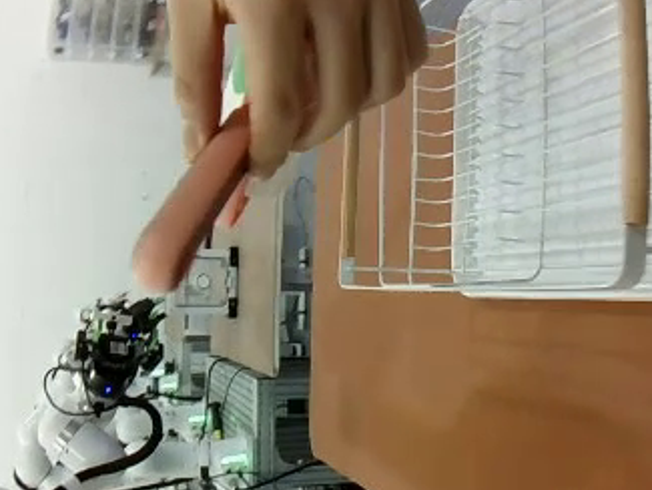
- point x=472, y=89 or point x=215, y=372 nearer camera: Point x=472, y=89.
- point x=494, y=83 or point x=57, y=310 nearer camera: Point x=494, y=83.
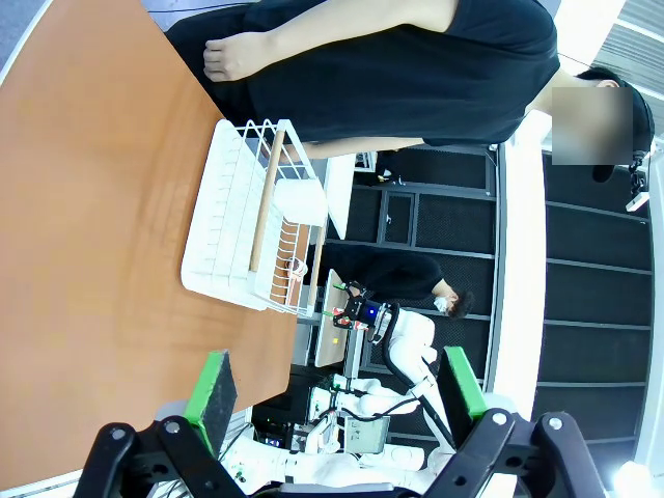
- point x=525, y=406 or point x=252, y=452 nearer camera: Point x=252, y=452.
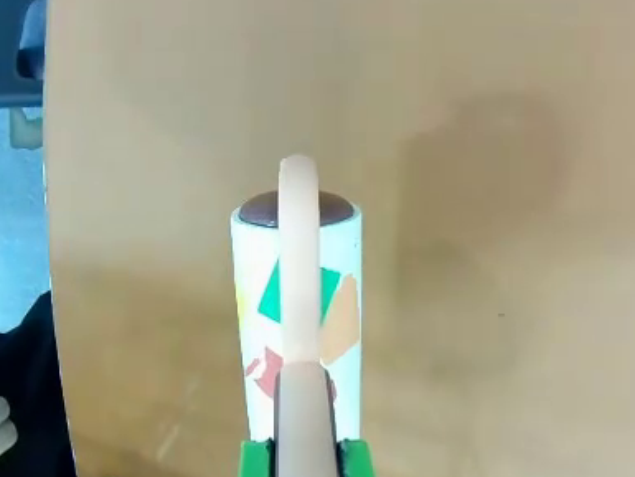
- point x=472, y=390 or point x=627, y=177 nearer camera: Point x=627, y=177.
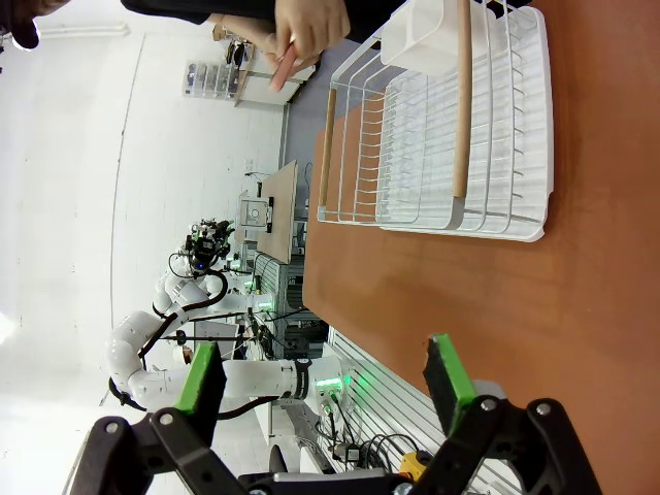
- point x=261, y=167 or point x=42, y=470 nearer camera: Point x=42, y=470.
